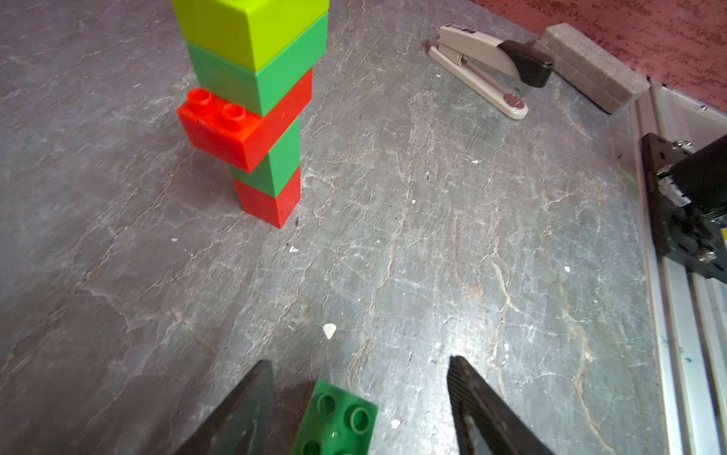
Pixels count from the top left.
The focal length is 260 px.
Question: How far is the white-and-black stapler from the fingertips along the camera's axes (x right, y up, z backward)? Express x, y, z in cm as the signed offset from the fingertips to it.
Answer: (16.3, 23.3, -22.1)

